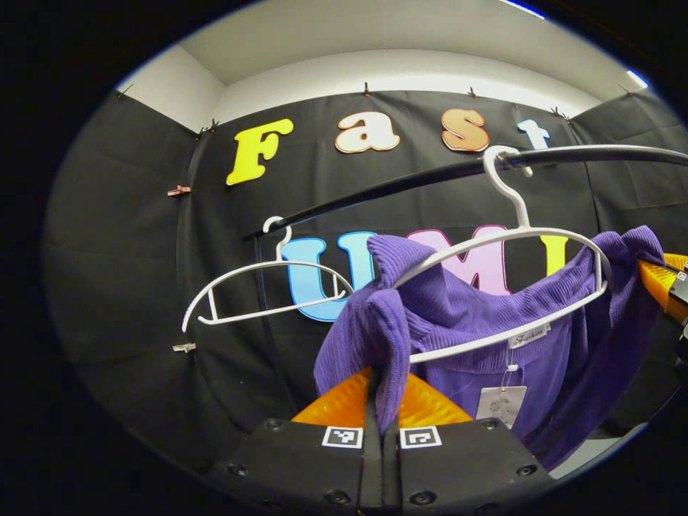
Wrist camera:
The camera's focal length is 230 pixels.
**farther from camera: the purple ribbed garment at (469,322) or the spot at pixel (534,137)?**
the spot at pixel (534,137)

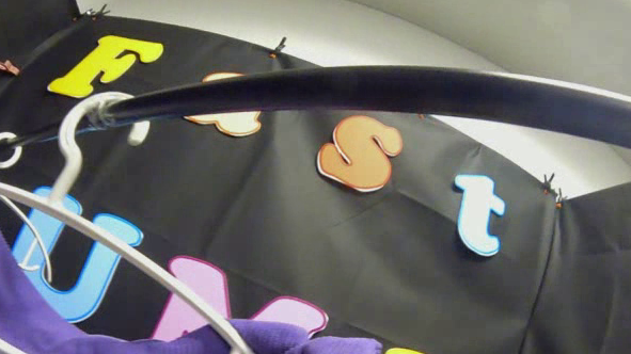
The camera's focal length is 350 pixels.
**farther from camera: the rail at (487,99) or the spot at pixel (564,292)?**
the spot at pixel (564,292)

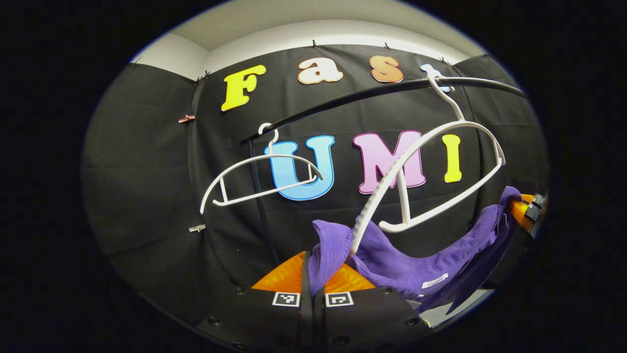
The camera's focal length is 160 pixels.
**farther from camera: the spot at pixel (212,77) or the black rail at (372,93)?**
the spot at pixel (212,77)

